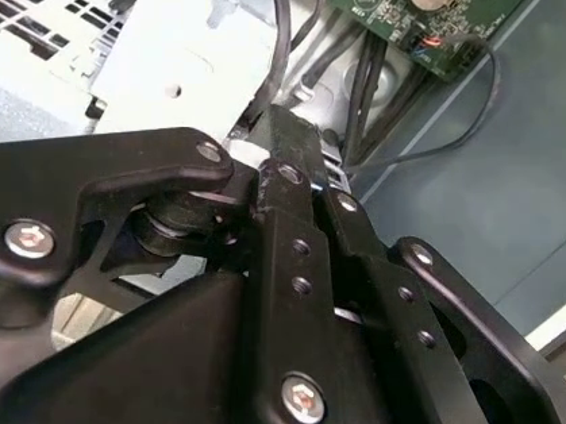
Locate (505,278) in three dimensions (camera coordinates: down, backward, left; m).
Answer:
(0.021, -0.182, -0.073)

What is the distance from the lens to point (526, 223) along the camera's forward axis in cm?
18.7

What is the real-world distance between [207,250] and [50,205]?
46 mm

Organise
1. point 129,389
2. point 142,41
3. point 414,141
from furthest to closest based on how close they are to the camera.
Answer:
point 414,141 → point 142,41 → point 129,389

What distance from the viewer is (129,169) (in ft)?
0.320

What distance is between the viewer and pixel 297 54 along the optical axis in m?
0.273

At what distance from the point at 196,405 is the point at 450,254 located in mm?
165

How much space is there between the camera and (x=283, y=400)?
0.065 meters

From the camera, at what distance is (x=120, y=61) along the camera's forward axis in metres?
0.175

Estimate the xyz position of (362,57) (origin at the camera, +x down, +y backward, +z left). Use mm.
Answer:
(-80, -273, -41)

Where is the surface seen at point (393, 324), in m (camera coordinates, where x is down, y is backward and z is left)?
(0.018, -0.091, -0.018)

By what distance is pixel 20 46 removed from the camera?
0.176 meters

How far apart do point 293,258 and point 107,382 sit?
0.039 metres

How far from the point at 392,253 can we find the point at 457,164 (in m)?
0.128

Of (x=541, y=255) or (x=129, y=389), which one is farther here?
(x=541, y=255)

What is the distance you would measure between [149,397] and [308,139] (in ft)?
0.361

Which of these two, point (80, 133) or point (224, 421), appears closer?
point (224, 421)

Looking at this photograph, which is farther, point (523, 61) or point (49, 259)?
point (523, 61)

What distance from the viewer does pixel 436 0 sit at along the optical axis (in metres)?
0.242

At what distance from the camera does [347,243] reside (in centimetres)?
11.7

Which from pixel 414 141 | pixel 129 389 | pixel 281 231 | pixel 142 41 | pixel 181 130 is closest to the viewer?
pixel 129 389

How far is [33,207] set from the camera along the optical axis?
0.076m

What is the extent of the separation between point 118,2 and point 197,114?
3.86 inches
